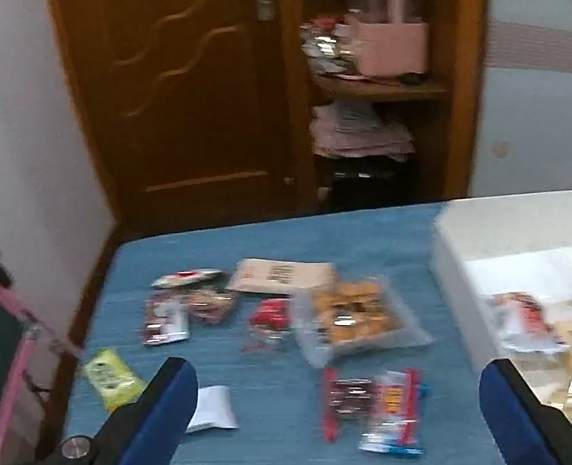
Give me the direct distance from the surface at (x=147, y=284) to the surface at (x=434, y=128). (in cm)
82.6 centimeters

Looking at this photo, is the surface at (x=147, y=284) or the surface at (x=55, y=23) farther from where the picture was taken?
the surface at (x=55, y=23)

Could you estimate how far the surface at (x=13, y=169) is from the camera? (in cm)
105.4 centimeters

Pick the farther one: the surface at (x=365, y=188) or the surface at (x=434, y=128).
the surface at (x=365, y=188)

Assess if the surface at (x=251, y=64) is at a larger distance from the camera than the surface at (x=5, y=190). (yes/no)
yes

